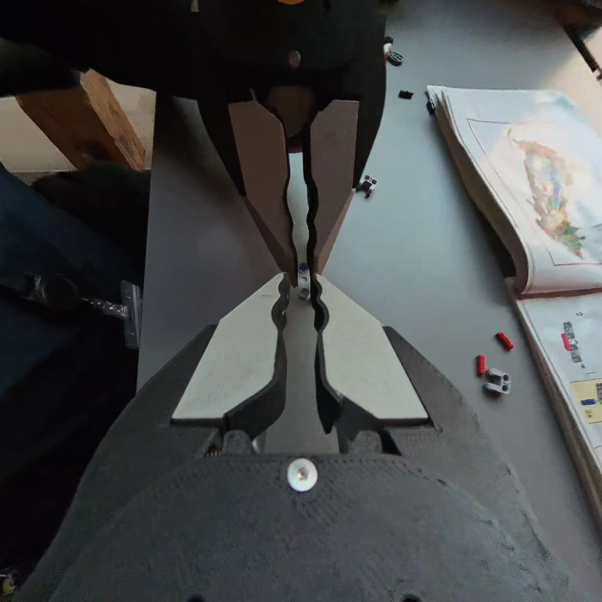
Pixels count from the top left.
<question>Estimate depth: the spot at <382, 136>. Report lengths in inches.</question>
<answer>Approx. 10.8 in</answer>
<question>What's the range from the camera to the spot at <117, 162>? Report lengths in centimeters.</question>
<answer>Approx. 91.0 cm</answer>
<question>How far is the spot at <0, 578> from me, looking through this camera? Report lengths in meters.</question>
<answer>Approx. 0.208 m</answer>
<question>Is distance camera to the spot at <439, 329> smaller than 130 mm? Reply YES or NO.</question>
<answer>NO</answer>
